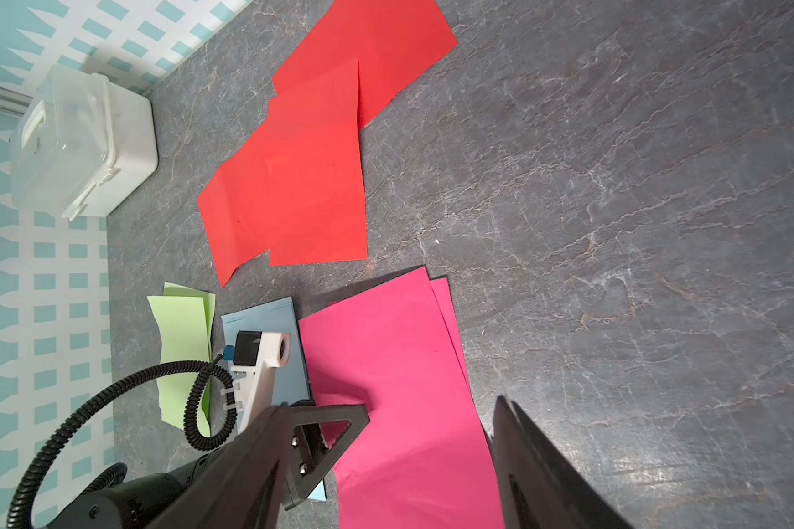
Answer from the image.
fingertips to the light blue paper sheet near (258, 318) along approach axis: 0.269 meters
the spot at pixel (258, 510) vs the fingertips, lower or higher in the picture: Lower
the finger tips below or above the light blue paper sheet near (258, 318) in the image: Below
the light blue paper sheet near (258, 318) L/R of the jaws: Left
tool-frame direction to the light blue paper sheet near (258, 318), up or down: Down
